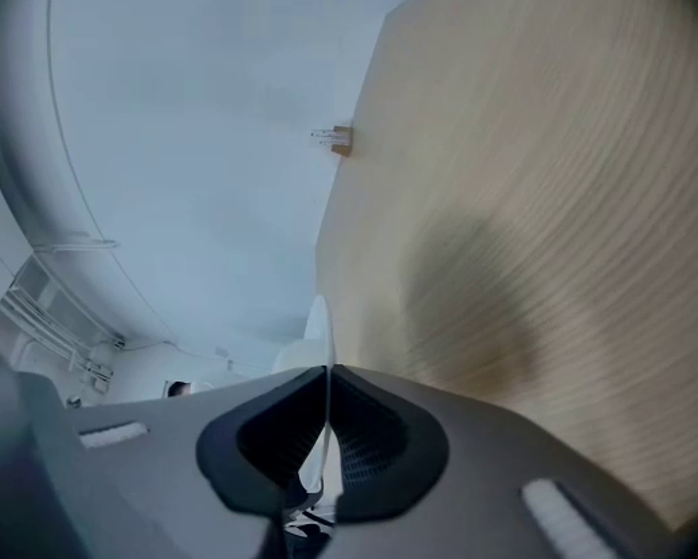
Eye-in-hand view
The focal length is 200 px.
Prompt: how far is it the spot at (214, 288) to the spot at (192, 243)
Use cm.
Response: 42.9 centimeters

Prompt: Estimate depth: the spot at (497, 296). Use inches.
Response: 5.6 inches

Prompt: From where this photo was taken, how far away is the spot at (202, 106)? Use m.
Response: 0.446 meters

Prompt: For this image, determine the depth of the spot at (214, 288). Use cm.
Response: 126.0 centimeters

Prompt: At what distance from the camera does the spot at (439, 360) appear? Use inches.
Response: 7.6 inches

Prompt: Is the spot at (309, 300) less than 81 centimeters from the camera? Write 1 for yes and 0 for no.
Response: 0

